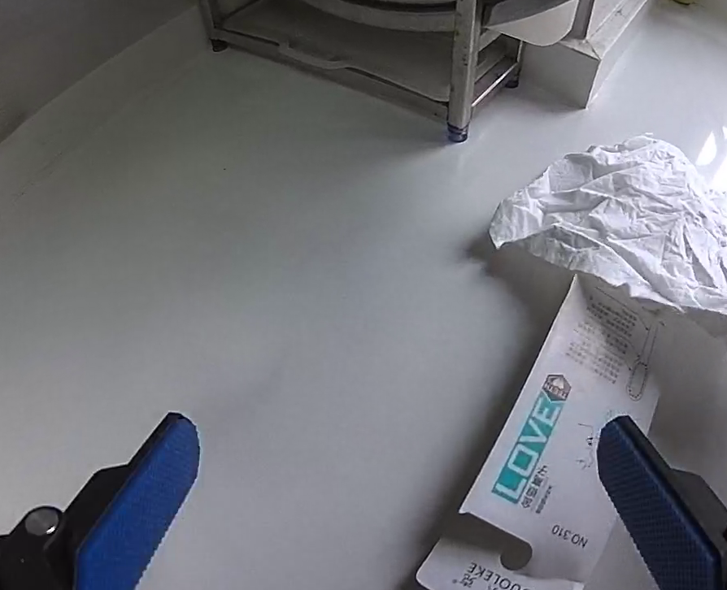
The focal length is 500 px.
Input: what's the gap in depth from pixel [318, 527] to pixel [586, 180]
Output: By about 0.05 meters.
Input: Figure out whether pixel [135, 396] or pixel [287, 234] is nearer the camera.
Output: Pixel [135, 396] is the nearer one.
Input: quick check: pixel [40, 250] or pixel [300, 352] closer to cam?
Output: pixel [300, 352]
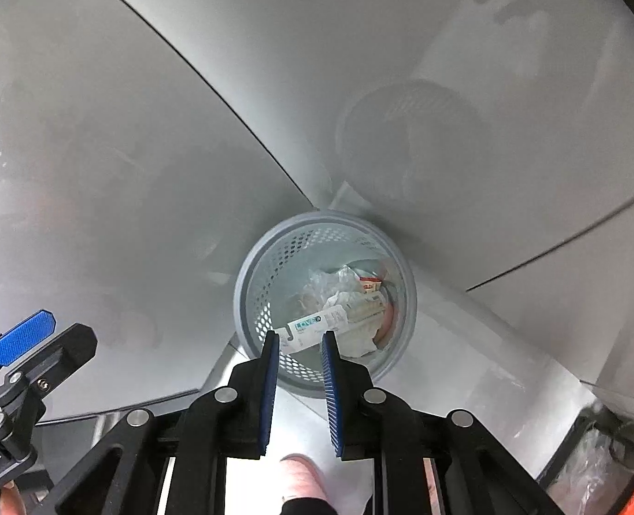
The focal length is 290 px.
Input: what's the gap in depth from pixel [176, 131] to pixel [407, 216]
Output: By about 0.08 meters.
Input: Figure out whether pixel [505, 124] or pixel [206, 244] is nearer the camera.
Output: Pixel [505, 124] is the nearer one.
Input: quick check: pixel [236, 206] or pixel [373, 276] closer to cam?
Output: pixel [236, 206]
